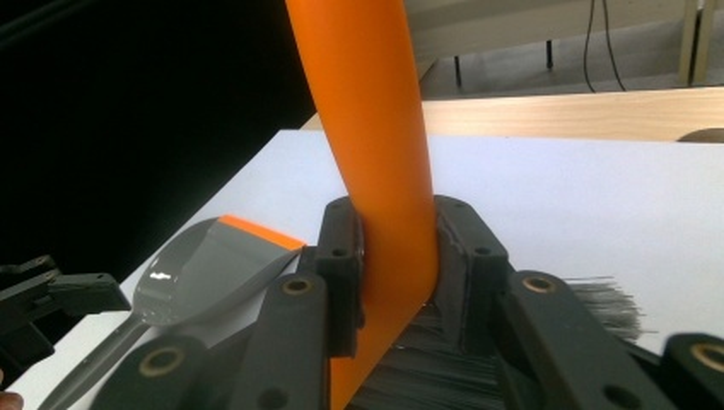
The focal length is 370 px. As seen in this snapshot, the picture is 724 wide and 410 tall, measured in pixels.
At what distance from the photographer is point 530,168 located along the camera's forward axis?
12.78 inches

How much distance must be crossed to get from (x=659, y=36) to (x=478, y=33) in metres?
0.61

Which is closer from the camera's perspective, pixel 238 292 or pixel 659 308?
pixel 659 308

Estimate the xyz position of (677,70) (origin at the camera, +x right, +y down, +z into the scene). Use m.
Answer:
(0.986, -0.416, 1.152)

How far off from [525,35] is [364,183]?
1418 mm

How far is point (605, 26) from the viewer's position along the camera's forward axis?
1109mm

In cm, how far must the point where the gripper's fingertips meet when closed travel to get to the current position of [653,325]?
18.6

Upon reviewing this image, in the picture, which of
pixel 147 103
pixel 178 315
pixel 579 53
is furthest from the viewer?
pixel 579 53

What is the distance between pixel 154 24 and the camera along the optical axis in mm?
840

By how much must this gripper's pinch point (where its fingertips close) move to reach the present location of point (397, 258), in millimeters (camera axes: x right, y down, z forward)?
(0, 7, -21)

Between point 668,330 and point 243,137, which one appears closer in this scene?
point 668,330

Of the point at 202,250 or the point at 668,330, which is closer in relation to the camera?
the point at 668,330

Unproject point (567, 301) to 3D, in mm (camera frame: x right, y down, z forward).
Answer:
(36, 17, 64)

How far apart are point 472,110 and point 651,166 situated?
223 millimetres

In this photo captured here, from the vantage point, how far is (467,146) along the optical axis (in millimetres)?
384

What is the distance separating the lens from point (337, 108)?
0.266 ft

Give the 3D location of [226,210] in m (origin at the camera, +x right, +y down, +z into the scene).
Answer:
(-0.186, 0.010, 0.511)

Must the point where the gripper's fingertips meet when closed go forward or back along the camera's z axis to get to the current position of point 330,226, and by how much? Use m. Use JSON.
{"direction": "back", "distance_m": 0.026}

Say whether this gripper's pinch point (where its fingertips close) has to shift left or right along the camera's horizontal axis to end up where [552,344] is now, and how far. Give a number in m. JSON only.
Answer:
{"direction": "right", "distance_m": 0.019}

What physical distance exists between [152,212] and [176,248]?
483 mm

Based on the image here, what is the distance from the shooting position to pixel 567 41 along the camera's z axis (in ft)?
5.15

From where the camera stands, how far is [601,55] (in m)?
1.37

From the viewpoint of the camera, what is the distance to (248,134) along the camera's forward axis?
101.0 centimetres

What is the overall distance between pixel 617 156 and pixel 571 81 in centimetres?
130.8

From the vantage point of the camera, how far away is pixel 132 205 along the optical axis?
0.83m

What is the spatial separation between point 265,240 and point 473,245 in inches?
14.05

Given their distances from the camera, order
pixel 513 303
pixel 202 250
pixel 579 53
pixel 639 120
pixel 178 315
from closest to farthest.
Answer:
pixel 513 303 < pixel 639 120 < pixel 178 315 < pixel 202 250 < pixel 579 53
